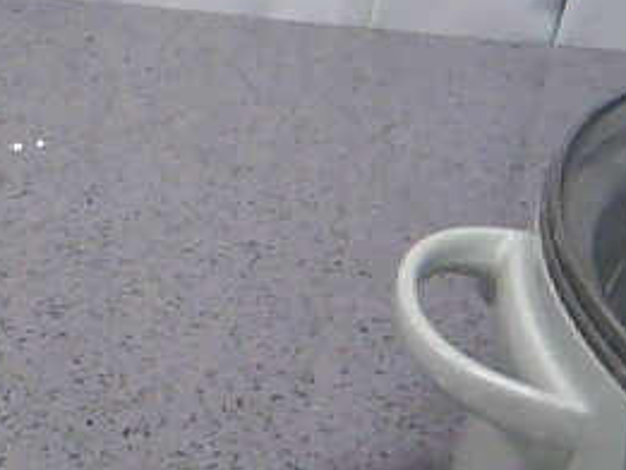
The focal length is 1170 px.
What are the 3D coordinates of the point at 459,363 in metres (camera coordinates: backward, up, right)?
(-0.278, -0.030, 0.034)

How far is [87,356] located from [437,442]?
0.136 meters

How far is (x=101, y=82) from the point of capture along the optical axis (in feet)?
2.090

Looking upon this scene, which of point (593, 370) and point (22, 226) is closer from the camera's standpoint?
point (593, 370)

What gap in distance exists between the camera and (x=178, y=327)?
471 millimetres

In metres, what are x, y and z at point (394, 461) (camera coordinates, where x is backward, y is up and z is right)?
(-0.423, -0.081, 0.029)

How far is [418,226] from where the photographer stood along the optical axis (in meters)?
0.553

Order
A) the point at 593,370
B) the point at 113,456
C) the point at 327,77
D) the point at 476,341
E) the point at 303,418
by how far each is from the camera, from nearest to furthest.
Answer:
the point at 593,370 → the point at 113,456 → the point at 303,418 → the point at 476,341 → the point at 327,77

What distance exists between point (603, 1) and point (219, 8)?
0.236m

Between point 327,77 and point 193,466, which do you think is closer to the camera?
point 193,466

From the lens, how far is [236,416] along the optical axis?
1.417 feet

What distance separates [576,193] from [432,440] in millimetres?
141

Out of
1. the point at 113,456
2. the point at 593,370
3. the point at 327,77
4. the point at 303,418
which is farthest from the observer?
the point at 327,77

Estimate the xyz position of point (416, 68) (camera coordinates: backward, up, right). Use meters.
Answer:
(-0.694, 0.098, 0.061)

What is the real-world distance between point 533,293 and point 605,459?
50 millimetres

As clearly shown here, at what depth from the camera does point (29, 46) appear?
0.662 metres

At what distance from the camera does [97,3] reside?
0.722 meters

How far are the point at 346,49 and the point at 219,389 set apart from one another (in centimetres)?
31.8

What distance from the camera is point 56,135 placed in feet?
1.915

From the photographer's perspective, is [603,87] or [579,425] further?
[603,87]

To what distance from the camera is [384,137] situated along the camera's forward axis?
0.622 m

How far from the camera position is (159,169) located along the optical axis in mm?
569

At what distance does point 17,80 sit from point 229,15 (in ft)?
0.519
